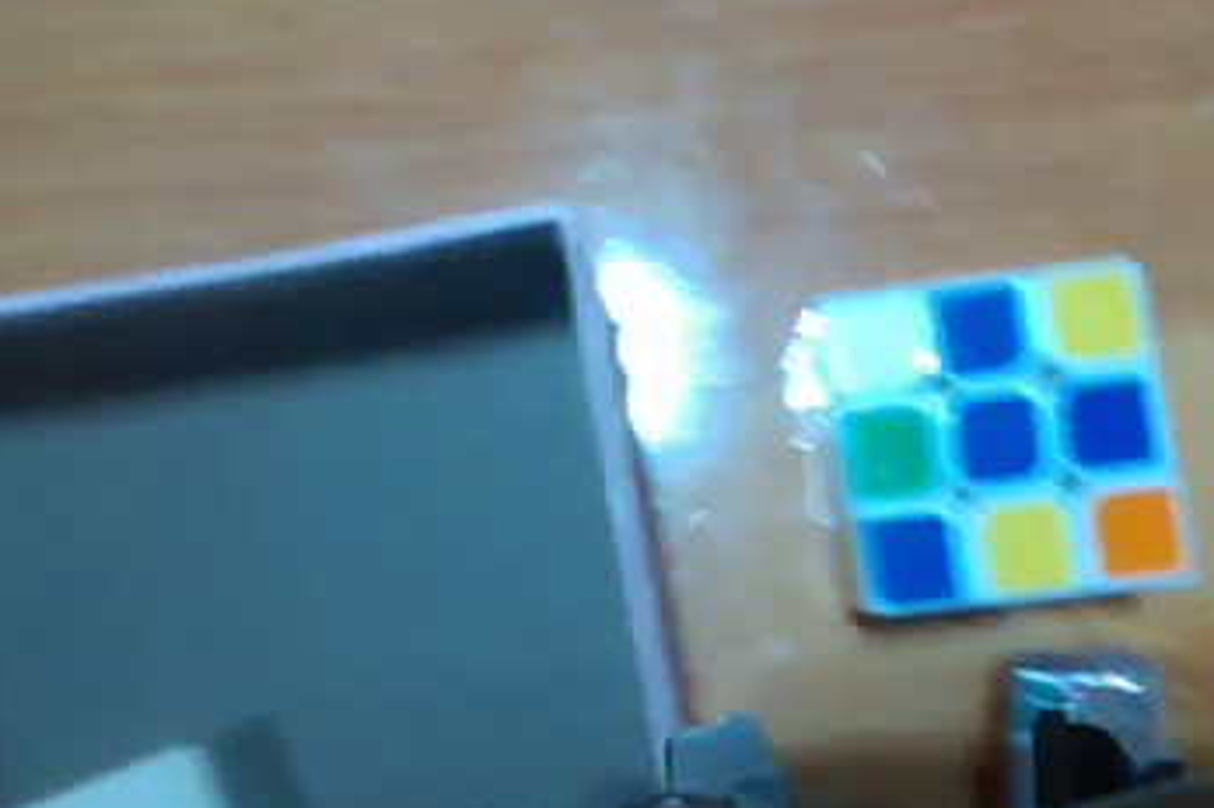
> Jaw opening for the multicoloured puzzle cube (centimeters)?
5.5 cm.
